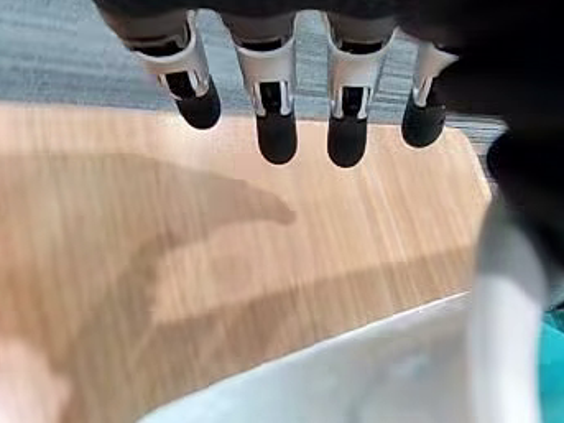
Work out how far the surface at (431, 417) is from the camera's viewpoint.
0.074 metres.

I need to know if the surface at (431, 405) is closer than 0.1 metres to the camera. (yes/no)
Yes.

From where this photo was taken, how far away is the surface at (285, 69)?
0.158 metres.

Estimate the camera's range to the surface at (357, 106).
0.166 metres.

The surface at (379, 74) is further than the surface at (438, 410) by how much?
0.078 metres.

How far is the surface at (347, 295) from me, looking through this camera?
0.264 metres.

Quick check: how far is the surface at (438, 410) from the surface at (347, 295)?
0.192 metres.

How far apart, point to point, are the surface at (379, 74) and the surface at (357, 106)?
0.017 metres.

